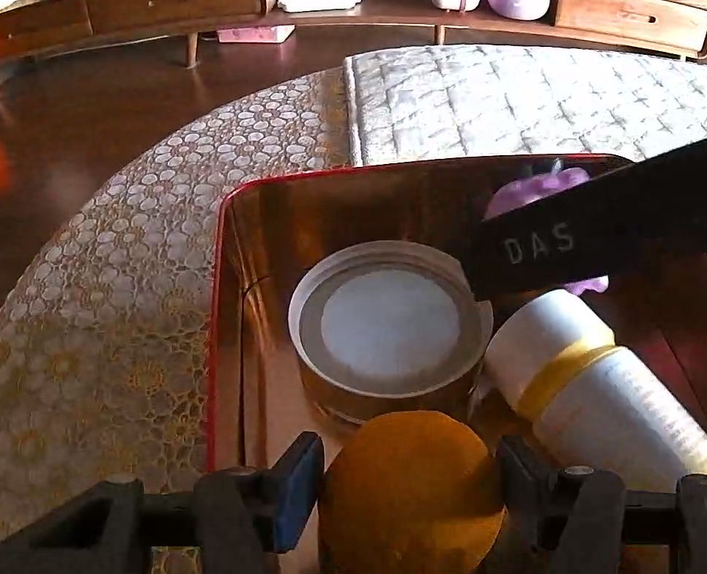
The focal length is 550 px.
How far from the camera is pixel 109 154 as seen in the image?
1.337 m

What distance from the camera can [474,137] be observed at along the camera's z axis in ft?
1.141

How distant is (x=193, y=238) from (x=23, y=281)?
0.361 feet

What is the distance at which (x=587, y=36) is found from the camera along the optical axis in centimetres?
140.4

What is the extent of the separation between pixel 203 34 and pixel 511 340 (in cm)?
192.4

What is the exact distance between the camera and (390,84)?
1.269 feet

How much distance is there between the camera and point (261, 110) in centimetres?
39.8

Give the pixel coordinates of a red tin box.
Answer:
(226, 337)

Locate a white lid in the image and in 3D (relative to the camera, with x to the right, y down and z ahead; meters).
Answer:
(390,323), at (0.014, 0.014, 0.205)

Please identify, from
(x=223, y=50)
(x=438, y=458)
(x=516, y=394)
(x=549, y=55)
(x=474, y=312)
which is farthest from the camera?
(x=223, y=50)

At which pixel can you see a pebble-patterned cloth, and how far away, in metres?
(71, 337), 0.251 metres

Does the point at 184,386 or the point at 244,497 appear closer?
the point at 244,497

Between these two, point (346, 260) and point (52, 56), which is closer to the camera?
point (346, 260)

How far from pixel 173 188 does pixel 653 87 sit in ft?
1.338

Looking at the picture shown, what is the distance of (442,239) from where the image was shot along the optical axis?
0.802 ft

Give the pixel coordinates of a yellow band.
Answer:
(565, 373)

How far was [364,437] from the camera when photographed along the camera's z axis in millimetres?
135

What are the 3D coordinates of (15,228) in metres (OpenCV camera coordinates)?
(-0.840, -0.151, 1.168)

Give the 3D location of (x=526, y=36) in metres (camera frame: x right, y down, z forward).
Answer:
(0.532, -0.810, 1.566)

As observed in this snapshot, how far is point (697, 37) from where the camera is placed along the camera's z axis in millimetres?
1326

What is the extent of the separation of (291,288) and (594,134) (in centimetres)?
25.1
